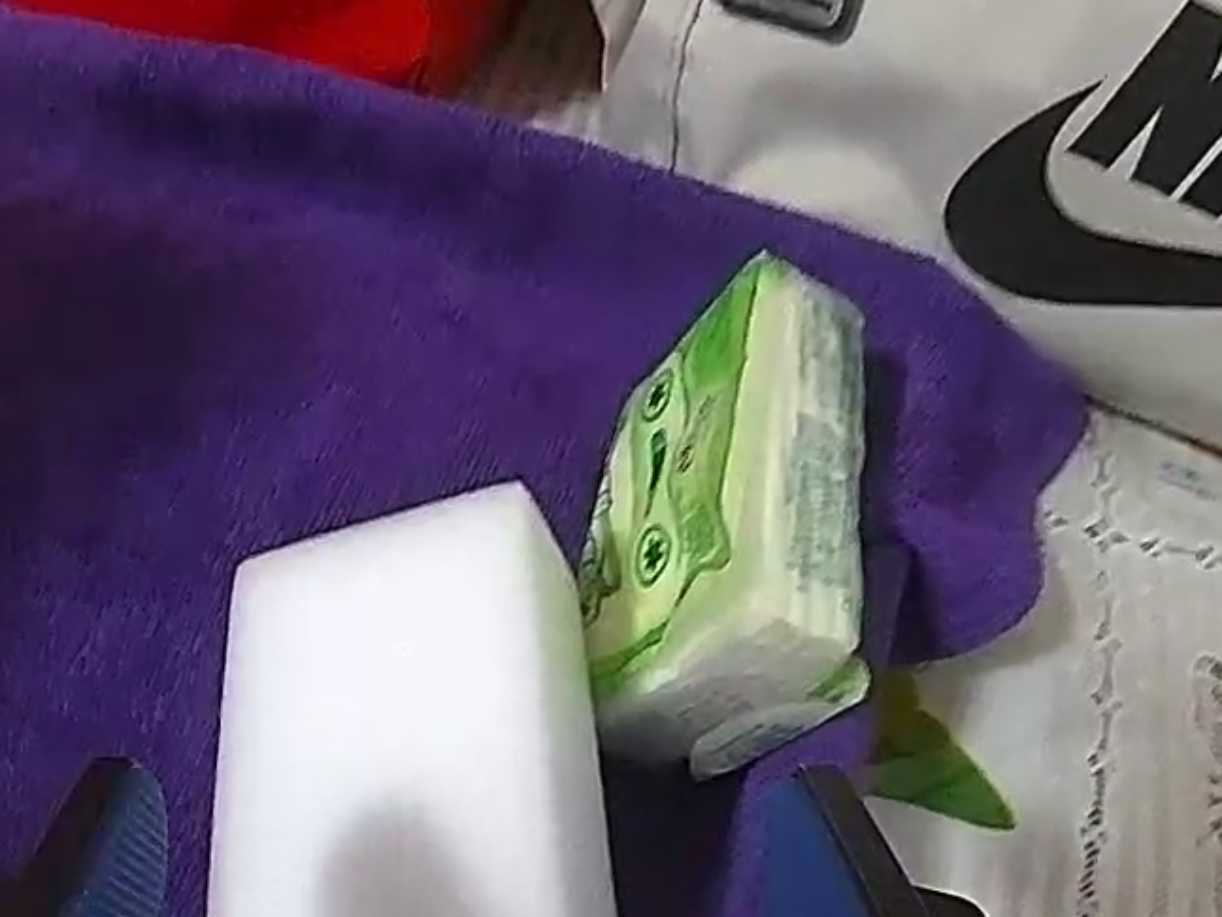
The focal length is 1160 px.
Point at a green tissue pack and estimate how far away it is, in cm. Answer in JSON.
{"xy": [736, 551], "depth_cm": 15.9}
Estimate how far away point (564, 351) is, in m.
0.247
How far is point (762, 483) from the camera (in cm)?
16.3
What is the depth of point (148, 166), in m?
0.286
